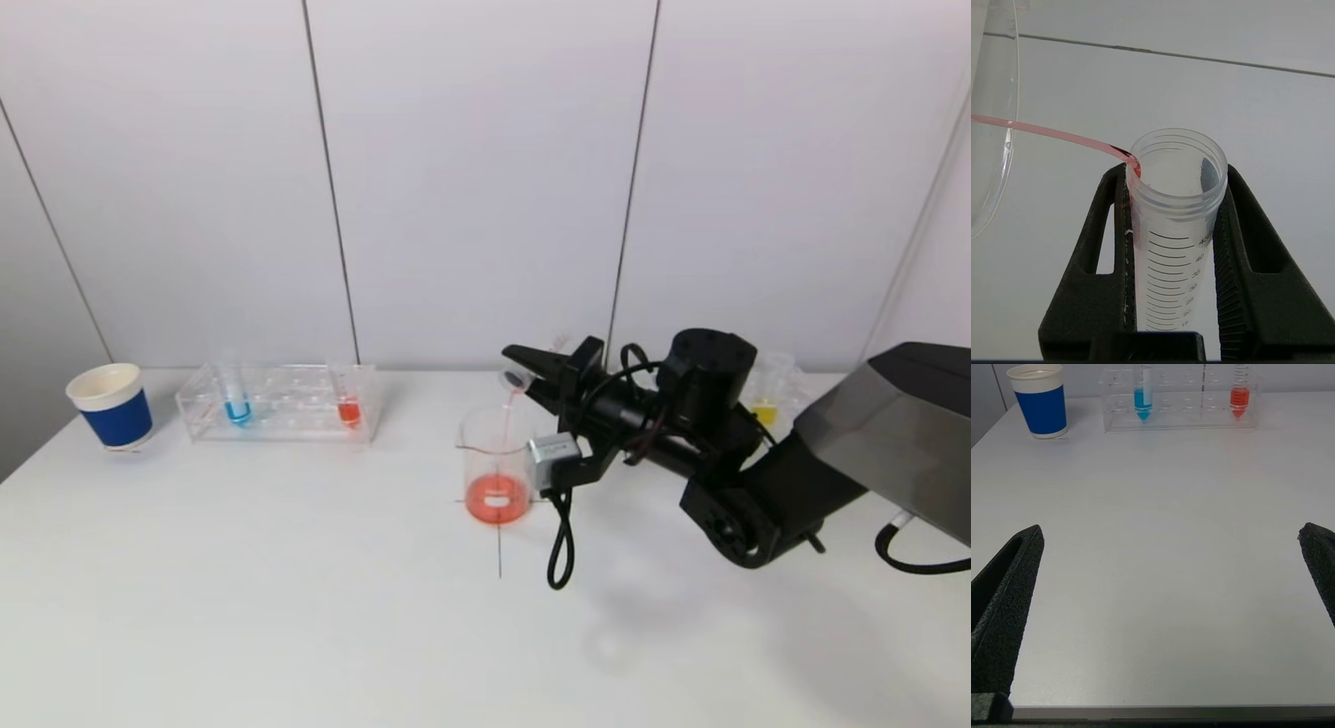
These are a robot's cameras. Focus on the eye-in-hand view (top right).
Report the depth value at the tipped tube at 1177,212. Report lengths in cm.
14.2 centimetres
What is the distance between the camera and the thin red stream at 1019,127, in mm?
359 millimetres
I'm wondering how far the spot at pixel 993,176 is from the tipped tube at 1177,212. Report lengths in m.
0.268 metres
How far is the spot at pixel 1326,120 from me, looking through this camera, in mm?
435 millimetres
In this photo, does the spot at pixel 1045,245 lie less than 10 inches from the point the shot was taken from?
No
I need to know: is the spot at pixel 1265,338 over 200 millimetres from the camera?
No
